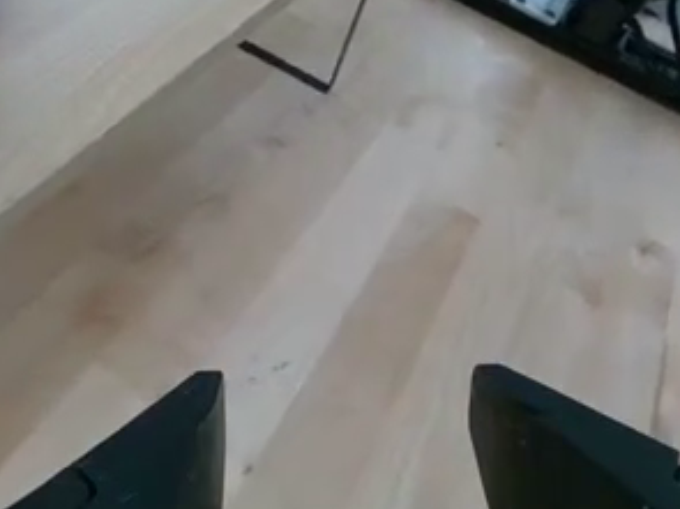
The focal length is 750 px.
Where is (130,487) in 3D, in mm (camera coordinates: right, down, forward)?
(-20, 22, 68)

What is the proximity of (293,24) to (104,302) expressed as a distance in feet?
1.083

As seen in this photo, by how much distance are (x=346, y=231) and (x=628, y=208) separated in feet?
0.806

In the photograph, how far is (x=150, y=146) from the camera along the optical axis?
1.554 feet

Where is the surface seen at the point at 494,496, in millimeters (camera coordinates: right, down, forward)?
(20, 32, 99)

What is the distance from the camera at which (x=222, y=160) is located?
0.487m

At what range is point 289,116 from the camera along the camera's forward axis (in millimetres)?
538

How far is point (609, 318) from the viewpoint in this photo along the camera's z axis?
19.85 inches

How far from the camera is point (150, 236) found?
426 millimetres

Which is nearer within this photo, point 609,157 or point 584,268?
point 584,268

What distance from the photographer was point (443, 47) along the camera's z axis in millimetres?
673

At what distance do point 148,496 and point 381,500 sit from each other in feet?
1.036

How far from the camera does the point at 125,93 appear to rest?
10.82 inches

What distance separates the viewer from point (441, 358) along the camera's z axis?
43.5 cm

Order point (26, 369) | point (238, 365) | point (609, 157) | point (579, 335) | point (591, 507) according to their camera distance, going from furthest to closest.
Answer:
point (609, 157) > point (579, 335) > point (238, 365) > point (26, 369) > point (591, 507)

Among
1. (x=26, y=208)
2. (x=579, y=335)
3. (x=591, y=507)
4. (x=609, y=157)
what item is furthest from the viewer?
(x=609, y=157)

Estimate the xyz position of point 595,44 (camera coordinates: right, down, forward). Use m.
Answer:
(0.239, -0.198, 0.728)

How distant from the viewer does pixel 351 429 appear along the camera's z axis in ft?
1.265

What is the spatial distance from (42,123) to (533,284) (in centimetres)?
34.7

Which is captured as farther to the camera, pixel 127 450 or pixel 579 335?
pixel 579 335

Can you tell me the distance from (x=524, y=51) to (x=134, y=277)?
466mm

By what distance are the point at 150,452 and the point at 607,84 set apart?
28.36 inches

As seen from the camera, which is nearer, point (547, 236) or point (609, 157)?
point (547, 236)
